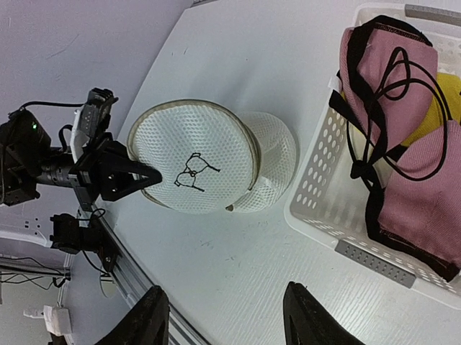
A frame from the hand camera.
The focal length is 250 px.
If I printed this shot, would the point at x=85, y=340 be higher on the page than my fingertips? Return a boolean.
False
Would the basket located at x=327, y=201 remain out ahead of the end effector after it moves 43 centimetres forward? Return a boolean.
False
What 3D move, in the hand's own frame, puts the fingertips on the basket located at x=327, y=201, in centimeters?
Right: 12.6 centimetres, down: 7.2 centimetres, forward: 18.3 centimetres
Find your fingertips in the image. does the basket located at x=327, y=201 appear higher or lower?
Higher
